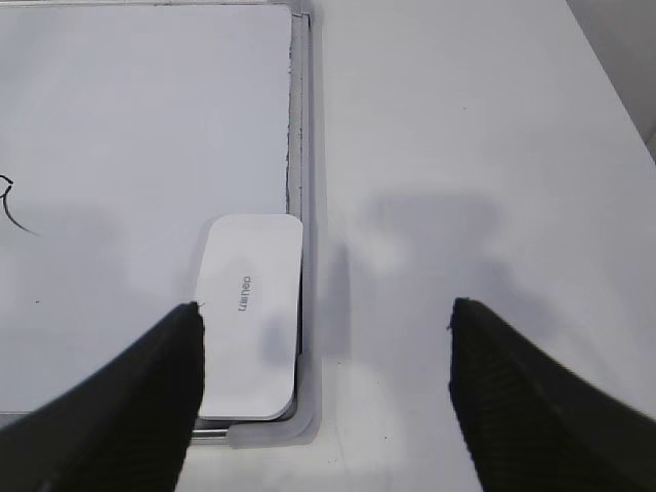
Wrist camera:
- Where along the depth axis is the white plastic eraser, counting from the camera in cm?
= 29.7
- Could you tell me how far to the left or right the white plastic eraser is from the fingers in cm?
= left 4.2
